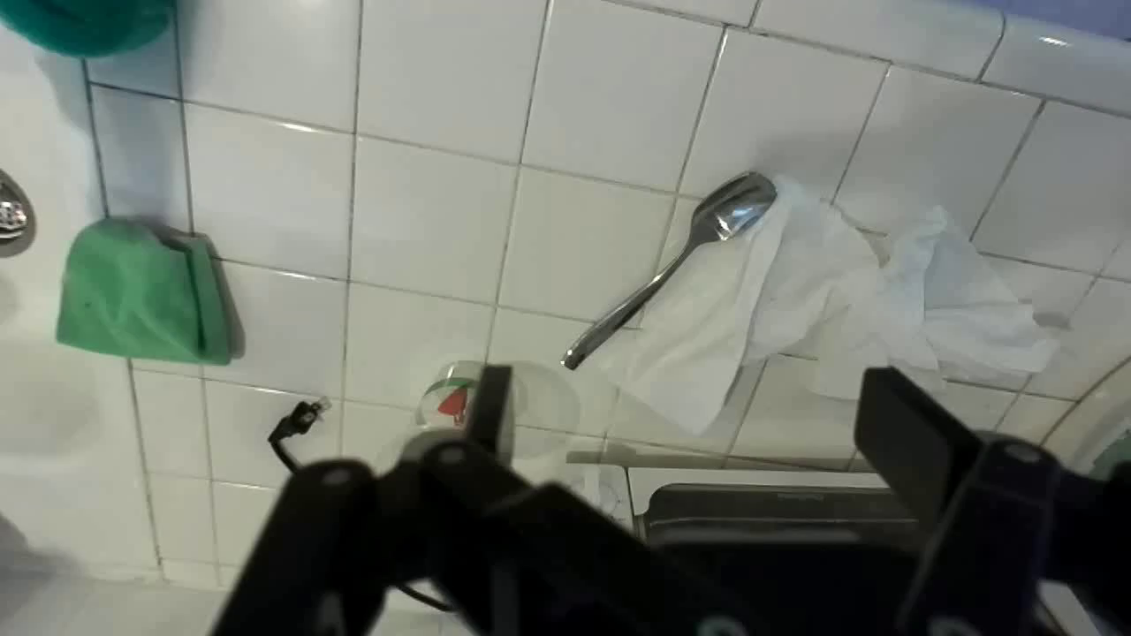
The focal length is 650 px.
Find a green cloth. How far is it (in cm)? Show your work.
Position in the image: (143, 306)
Opposite edges: (142, 358), (158, 237)
Size in the image = √((158 - 142)² + (358 - 237)²) = 122 px
Actual size ≈ 9.2 cm
Distance from the camera = focal length · actual size / size in the image = 650 · 9.2 / 122 = 49.0 cm
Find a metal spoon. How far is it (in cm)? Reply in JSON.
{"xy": [732, 208], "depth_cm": 43.5}
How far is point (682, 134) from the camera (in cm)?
43.1
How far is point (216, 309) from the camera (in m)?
0.477
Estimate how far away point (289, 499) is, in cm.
10.3
